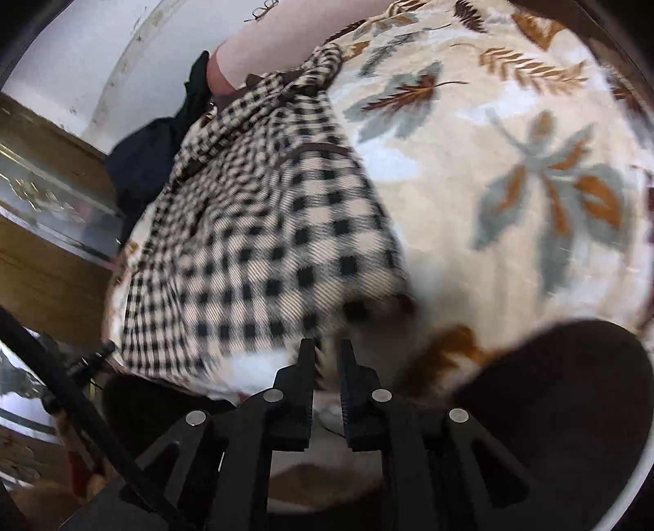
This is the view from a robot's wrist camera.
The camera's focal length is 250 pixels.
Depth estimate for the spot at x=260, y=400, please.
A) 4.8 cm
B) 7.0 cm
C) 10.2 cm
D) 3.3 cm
B
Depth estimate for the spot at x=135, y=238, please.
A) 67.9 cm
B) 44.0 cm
B
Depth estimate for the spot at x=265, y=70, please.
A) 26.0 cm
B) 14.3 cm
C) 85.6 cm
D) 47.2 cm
D
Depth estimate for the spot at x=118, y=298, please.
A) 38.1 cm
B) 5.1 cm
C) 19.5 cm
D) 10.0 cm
A
